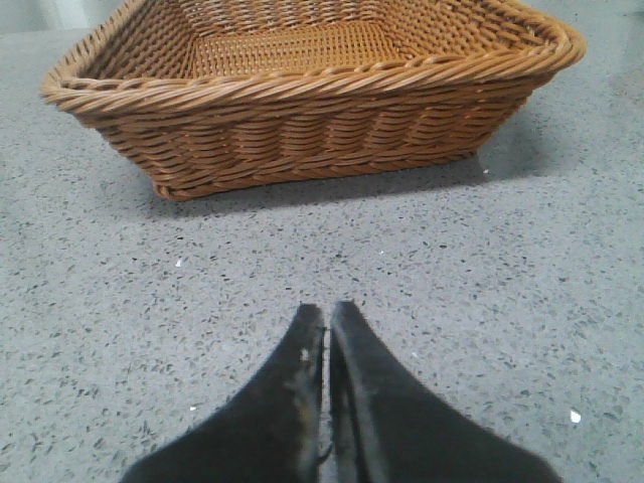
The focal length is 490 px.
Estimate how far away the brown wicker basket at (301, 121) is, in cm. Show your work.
Physical span ~ 21.3 cm
Opposite edges: (44, 100), (525, 100)
Span in the image = 525 - 44 = 481 px
Distance from the camera = focal length * physical span / span in the image = 490 * 21.3 / 481 = 21.7 cm
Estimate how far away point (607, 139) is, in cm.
28.8
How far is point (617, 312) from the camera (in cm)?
18.1
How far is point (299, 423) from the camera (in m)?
0.06
